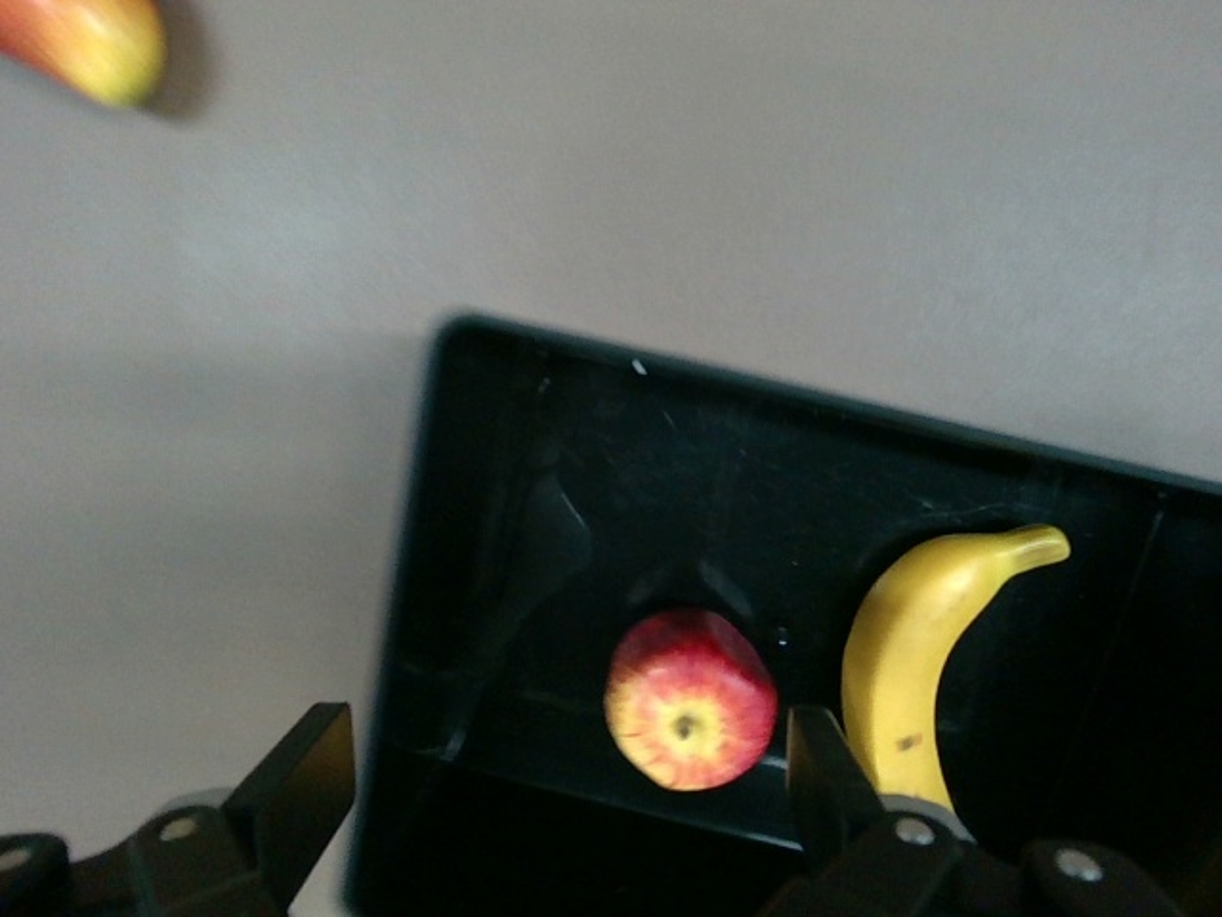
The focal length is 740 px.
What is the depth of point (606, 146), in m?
0.321
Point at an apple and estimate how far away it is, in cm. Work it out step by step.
Position in the image: (692, 698)
Opposite edges: (624, 636), (753, 764)
Size in pixels = √((753 − 624)² + (764 − 636)²) = 182 px
Actual size ≈ 7.5 cm
Distance from the camera = focal length × actual size ÷ size in pixels = 740 × 7.5 ÷ 182 = 30.5 cm
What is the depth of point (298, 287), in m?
0.344
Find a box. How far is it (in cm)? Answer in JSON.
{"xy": [449, 574], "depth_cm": 31.3}
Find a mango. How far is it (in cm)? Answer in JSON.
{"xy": [77, 39], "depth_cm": 29.0}
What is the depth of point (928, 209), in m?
0.316
